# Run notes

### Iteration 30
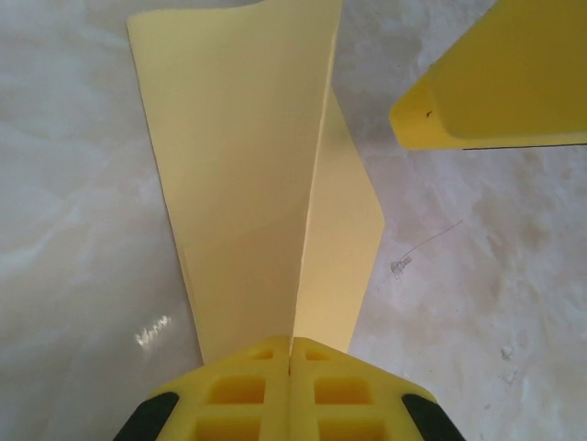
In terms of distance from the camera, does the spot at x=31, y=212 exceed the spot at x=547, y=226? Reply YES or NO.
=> NO
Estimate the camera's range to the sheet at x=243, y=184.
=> 0.137 m from the camera.

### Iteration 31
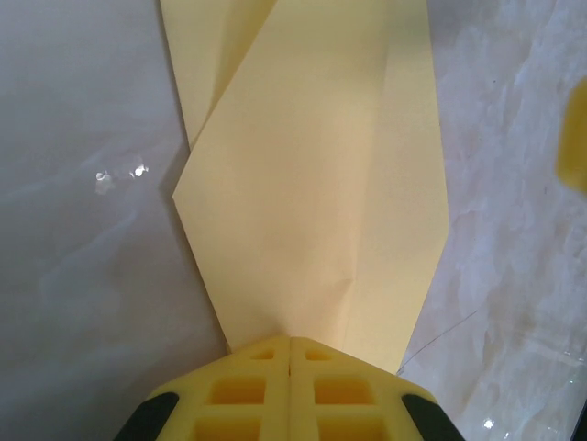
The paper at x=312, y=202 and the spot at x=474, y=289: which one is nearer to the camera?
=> It's the paper at x=312, y=202.
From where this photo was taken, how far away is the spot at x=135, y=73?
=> That's 0.067 m.
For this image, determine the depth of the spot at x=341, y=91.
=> I'd say 0.099 m.
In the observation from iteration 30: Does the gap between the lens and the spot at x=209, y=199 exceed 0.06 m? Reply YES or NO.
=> YES
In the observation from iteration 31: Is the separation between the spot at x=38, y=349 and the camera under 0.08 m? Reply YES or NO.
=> YES
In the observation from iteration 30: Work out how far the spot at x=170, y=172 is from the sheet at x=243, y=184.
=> Around 0.027 m, point to point.
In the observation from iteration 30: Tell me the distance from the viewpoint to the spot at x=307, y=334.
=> I'd say 0.127 m.
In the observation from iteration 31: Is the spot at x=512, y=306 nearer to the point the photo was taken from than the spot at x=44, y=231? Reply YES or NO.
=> NO
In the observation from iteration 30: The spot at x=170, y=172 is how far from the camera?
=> It's 0.125 m away.
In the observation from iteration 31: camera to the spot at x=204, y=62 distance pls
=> Close to 0.075 m.
